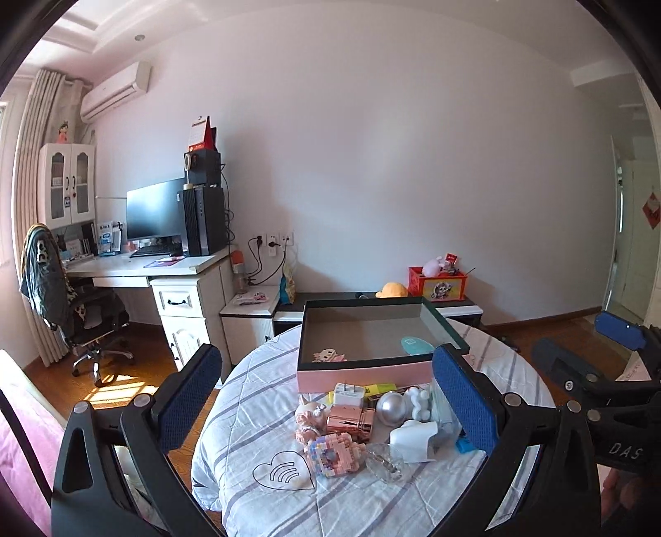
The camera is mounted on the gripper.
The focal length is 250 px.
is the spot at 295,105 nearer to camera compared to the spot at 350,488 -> No
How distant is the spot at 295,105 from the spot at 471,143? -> Roughly 3.9 feet
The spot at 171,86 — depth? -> Roughly 4.2 feet
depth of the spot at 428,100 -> Roughly 4.3 feet
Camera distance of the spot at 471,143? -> Roughly 4.5 feet
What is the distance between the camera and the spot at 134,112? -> Roughly 4.3 feet
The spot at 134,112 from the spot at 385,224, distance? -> Roughly 7.1 feet
